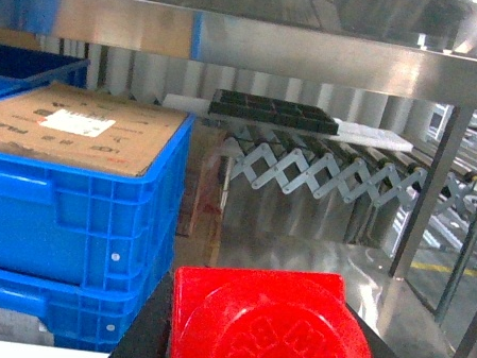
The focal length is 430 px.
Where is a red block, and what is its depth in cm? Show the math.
Position in the image: (271, 356)
Edges: (171, 351), (369, 351)
Size in the image = 369 - 171 = 198 px
Actual size ≈ 3.2 cm
Distance from the camera = focal length × actual size / size in the image = 430 × 3.2 / 198 = 6.9 cm
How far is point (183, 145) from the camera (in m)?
0.755
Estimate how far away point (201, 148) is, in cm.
95.0
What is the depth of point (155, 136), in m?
0.675
